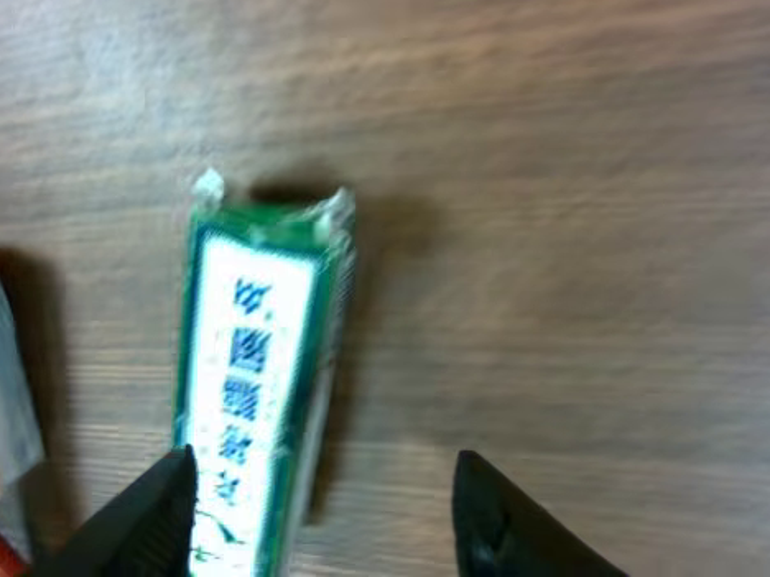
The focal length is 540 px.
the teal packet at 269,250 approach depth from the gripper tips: 0.7 in
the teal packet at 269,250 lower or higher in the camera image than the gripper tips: higher
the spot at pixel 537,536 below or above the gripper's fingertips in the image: below
